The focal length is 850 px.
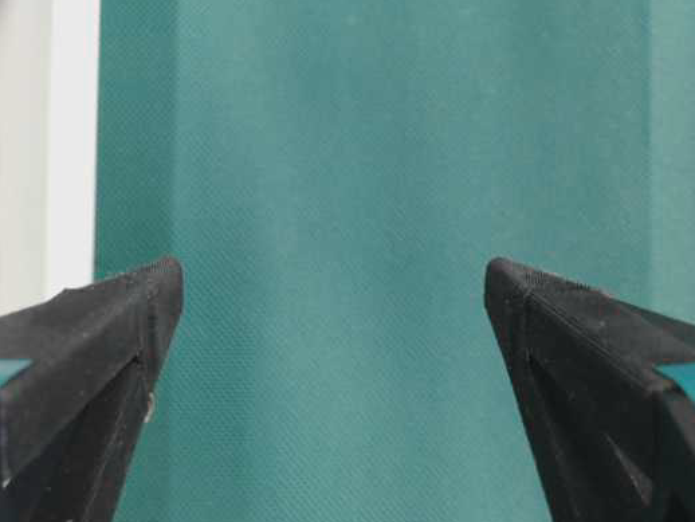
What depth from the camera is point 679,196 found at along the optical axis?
23.5 centimetres

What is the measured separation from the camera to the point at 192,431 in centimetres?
22.2

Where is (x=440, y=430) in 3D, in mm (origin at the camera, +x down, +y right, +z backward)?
(44, 24, -226)

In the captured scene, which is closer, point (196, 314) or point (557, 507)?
point (557, 507)

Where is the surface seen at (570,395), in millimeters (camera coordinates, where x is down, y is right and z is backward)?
(19, 32, -125)

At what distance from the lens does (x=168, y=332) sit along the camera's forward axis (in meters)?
0.16

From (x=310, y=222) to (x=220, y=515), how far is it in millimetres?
80

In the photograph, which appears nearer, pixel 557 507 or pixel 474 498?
pixel 557 507

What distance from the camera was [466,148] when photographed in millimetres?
232

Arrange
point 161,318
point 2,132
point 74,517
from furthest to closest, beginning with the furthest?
point 2,132, point 161,318, point 74,517

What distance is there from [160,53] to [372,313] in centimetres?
9.1

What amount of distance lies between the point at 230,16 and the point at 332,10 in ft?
0.09

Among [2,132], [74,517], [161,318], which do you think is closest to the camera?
[74,517]

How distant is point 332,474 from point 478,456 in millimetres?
39

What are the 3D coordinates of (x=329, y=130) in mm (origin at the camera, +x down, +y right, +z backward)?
(-35, -5, -230)

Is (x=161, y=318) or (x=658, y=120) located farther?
(x=658, y=120)

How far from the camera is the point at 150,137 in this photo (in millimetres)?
227

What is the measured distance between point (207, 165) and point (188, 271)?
0.095 ft

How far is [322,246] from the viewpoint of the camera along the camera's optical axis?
22.8cm

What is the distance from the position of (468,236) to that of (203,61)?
86 millimetres

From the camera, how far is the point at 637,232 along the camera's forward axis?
0.23m

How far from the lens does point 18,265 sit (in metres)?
0.22

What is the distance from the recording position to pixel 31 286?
0.727 ft
